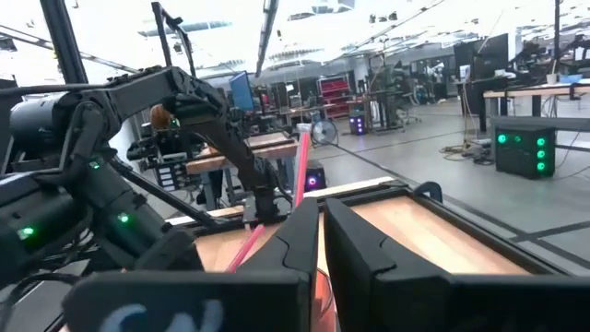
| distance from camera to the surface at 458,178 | 10 ft |
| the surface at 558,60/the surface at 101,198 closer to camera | The surface at 101,198 |
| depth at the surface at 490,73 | 11 ft |
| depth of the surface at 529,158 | 9 ft |
